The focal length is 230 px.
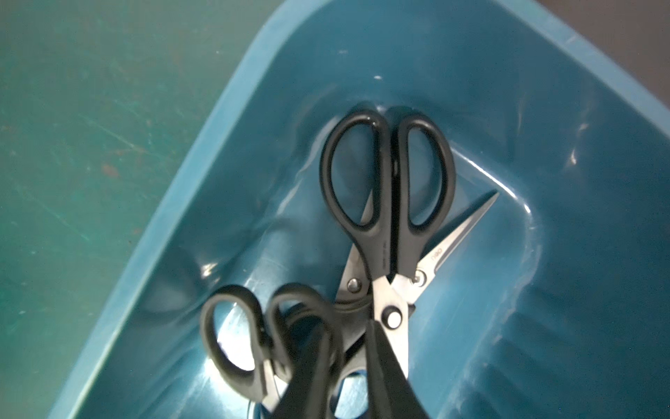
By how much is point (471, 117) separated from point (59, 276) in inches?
8.36

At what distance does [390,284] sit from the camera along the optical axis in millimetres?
107

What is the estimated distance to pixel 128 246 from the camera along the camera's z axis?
120mm

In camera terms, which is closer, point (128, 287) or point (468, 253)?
point (128, 287)

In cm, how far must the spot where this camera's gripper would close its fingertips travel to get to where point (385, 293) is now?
2.7

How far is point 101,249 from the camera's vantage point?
0.389 feet

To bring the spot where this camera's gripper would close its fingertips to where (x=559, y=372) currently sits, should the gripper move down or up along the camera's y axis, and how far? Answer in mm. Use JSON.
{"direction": "down", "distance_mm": 19}

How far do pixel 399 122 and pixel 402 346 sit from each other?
0.320 feet

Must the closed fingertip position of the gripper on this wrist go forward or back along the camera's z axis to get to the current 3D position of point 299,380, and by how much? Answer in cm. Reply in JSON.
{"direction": "back", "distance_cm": 2.9}

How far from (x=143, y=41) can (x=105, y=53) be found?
19 mm

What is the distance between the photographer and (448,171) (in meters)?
0.117

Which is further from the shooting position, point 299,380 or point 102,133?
point 102,133

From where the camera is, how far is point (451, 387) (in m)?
0.136

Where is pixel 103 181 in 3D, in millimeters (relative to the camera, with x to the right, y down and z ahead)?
(-118, -11, 118)

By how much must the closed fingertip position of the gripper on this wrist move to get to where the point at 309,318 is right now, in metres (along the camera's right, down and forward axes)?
(-0.013, -0.005, 0.008)

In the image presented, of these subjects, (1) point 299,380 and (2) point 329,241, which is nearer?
(1) point 299,380

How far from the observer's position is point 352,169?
0.121 meters

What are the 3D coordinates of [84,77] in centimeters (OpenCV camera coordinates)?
(-12.5, -5.8, 11.5)

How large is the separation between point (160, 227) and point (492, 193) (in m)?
0.147

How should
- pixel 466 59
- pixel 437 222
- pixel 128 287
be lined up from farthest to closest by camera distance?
pixel 437 222 > pixel 466 59 > pixel 128 287

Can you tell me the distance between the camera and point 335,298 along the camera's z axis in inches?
4.59

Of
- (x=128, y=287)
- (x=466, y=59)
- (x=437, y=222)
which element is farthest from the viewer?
(x=437, y=222)

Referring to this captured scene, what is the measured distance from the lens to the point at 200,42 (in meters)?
0.120

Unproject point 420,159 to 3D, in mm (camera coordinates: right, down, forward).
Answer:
(43, -23, 124)

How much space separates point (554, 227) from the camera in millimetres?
125

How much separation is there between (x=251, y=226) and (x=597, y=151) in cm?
13.9

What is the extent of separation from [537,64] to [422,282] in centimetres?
9.0
